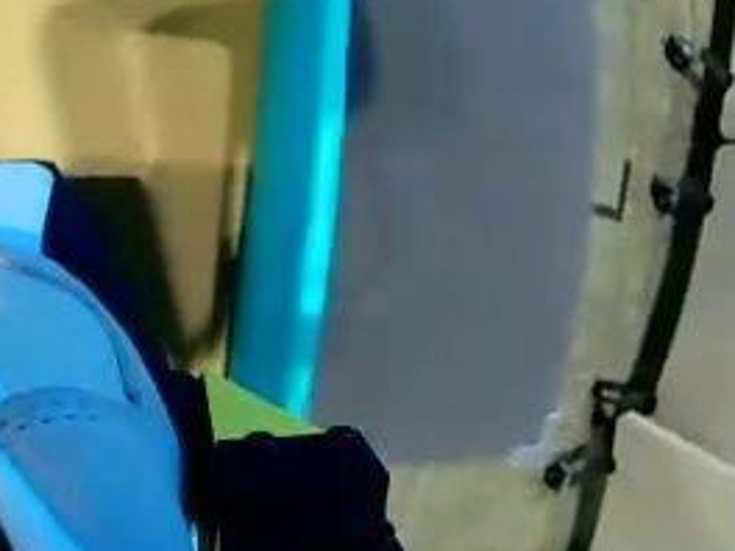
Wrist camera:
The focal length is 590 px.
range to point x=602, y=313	143 cm
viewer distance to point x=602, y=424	151 cm
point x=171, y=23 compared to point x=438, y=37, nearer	point x=171, y=23
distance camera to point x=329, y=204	19 cm
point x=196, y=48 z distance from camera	29 cm
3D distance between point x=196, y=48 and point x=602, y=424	154 cm
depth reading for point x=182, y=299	31 cm
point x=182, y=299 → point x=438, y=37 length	22 cm
